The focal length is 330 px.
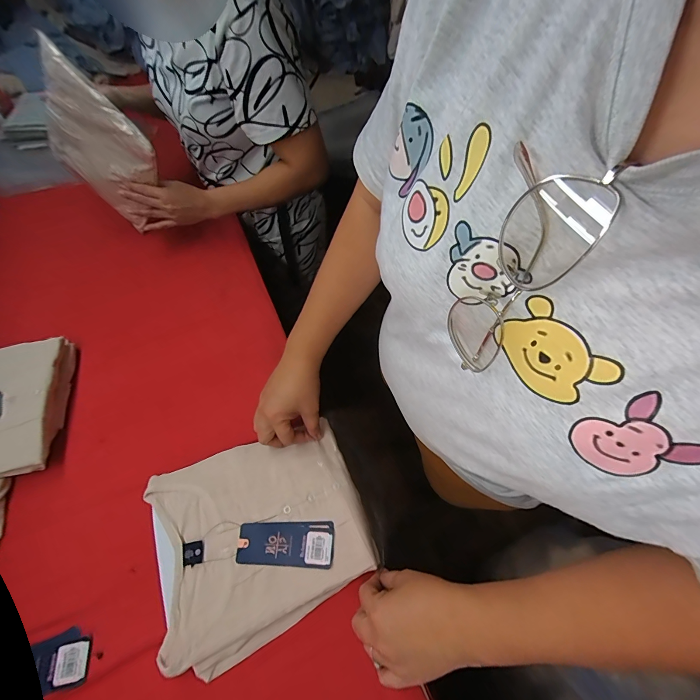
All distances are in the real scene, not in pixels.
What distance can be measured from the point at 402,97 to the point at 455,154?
4.31 inches

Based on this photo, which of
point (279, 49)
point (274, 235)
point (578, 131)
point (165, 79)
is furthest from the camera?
point (274, 235)

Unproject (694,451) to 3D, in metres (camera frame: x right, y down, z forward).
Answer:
(0.156, 0.046, 0.147)

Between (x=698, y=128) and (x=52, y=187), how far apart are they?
1113 mm

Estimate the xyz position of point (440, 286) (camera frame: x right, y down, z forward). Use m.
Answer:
(0.061, -0.044, 0.223)

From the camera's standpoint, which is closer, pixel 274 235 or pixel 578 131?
pixel 578 131

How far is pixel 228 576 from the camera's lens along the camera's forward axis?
1.327ft

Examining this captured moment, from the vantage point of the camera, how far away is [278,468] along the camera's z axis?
0.471m

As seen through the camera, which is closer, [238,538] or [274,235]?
[238,538]

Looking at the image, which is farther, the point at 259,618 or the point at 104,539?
the point at 104,539

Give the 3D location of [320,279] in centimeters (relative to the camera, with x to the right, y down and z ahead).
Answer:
(-3.9, -9.3, 43.0)

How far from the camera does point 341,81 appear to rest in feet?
4.201

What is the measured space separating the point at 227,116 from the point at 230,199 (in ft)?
0.450

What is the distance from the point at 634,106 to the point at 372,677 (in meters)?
0.539

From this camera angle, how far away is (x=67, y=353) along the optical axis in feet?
1.780

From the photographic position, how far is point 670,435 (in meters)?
0.150

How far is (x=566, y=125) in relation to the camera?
0.139 m

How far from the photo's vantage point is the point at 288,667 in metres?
0.386

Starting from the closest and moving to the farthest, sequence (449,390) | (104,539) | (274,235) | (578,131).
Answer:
(578,131) → (449,390) → (104,539) → (274,235)

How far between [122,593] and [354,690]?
1.017 feet

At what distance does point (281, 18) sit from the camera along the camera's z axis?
0.494 meters

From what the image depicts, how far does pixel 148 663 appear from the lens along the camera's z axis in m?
0.387

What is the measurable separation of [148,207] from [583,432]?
2.530ft
